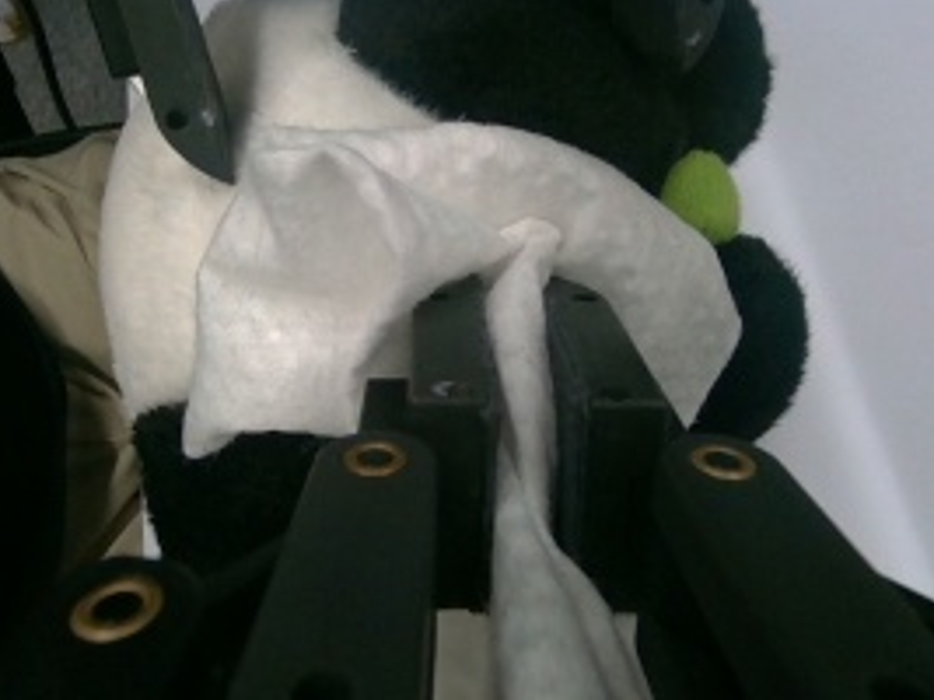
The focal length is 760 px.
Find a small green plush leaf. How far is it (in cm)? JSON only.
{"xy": [701, 197], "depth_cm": 11.4}
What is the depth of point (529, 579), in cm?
7.4
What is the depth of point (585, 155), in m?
0.105
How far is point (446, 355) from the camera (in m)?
0.083
